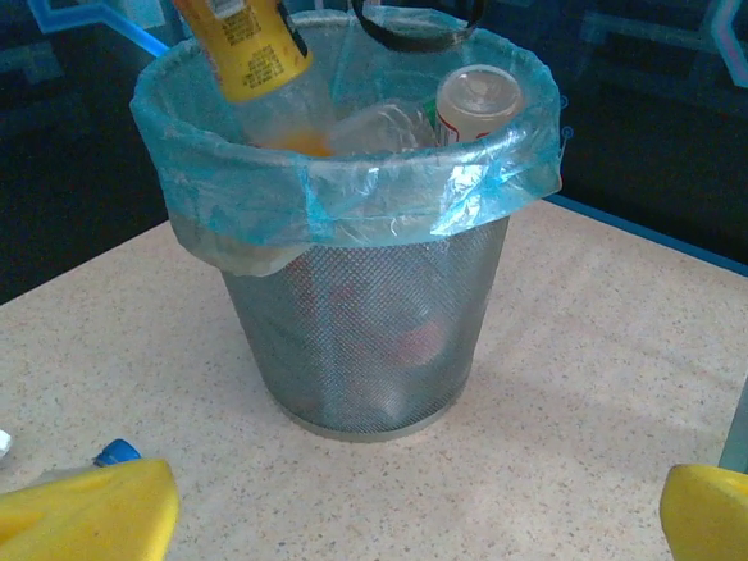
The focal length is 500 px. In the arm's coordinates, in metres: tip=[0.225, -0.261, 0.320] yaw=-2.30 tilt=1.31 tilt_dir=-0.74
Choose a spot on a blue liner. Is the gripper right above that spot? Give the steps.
Blue liner: pixel (347, 194)
Going straight down, the gripper lands: below the picture
Gap right in the picture ≈ -0.032 m
Gap up in the picture ≈ 0.160 m
Picture right, in the arm's axes = (cos(yaw), sin(yaw)) = (cos(-2.30), sin(-2.30)) = (-0.666, -0.746)
Picture up, in the arm's axes = (-sin(yaw), cos(yaw)) = (0.746, -0.666)
Move = gap right × picture right + gap up × picture up = -0.032 × (-0.666, -0.746) + 0.160 × (0.746, -0.666) = (0.141, -0.083) m
Target = tip + move = (0.225, -0.261) + (0.141, -0.083) = (0.366, -0.344) m
Distance to move = √(0.141² + (-0.083)²) = 0.164 m
Lined up (within 0.02 m)? 0.164 ≥ 0.02, so no
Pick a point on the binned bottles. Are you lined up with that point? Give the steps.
Binned bottles: pixel (480, 96)
Going straight down, the gripper lands: below the picture
Gap right in the picture ≈ 0.041 m
Gap up in the picture ≈ 0.285 m
Picture right, in the arm's axes = (cos(yaw), sin(yaw)) = (cos(-2.30), sin(-2.30)) = (-0.666, -0.746)
Picture up, in the arm's axes = (-sin(yaw), cos(yaw)) = (0.746, -0.666)
Move = gap right × picture right + gap up × picture up = 0.041 × (-0.666, -0.746) + 0.285 × (0.746, -0.666) = (0.185, -0.220) m
Target = tip + move = (0.225, -0.261) + (0.185, -0.220) = (0.410, -0.481) m
Distance to move = √(0.185² + (-0.220)²) = 0.287 m
Lined up (within 0.02 m)? 0.287 ≥ 0.02, so no
